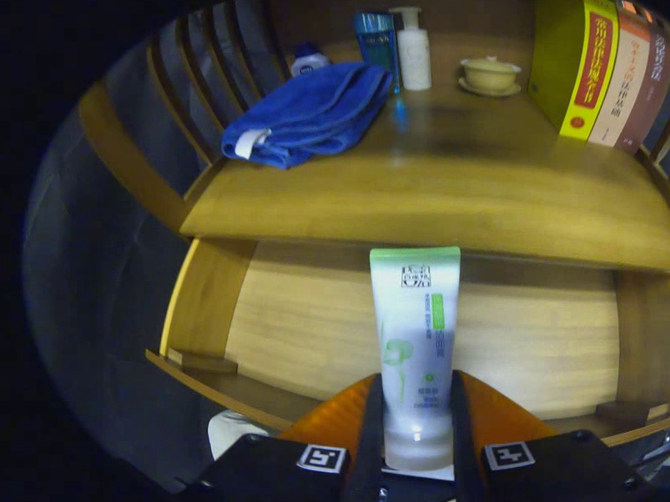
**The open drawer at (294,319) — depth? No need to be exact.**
approximately 338 millimeters

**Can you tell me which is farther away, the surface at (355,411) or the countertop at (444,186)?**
the countertop at (444,186)

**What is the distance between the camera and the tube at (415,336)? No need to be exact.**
approximately 105 millimeters

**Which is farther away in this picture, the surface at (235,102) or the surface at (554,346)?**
the surface at (235,102)

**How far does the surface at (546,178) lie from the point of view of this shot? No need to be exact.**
approximately 182 millimeters

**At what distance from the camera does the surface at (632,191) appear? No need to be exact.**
approximately 142 millimeters

